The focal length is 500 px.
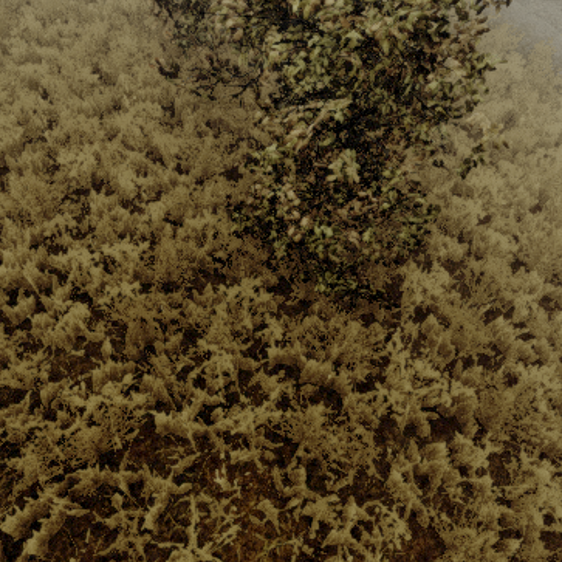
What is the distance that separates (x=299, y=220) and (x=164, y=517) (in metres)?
2.81

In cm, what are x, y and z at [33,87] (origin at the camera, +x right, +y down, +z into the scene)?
(-404, -317, 778)

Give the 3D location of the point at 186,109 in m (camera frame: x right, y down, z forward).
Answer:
(-1.52, -2.78, 7.68)

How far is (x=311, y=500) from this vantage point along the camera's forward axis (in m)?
4.75

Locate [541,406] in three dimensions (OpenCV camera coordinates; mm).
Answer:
(2638, 1239, 5199)

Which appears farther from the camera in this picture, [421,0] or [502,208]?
[502,208]

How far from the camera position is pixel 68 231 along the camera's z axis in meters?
5.98

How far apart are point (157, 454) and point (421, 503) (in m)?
2.41

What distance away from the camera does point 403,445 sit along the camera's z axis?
5.16m

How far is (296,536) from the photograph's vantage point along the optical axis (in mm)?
4565

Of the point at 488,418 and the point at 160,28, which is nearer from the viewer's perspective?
the point at 488,418

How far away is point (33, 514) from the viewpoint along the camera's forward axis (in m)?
4.27

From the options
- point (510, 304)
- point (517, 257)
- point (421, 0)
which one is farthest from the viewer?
point (517, 257)

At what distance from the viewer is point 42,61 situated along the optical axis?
787 centimetres

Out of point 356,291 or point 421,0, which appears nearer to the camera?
point 421,0

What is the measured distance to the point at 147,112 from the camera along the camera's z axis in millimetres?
7380

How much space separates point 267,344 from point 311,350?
0.53 meters

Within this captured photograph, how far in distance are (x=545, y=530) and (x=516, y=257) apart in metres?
3.20

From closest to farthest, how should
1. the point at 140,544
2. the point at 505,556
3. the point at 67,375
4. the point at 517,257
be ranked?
the point at 140,544
the point at 505,556
the point at 67,375
the point at 517,257

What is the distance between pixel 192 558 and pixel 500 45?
35.0 ft

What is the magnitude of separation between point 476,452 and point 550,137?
636cm

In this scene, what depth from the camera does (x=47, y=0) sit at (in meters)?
8.95

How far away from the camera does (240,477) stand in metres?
4.78
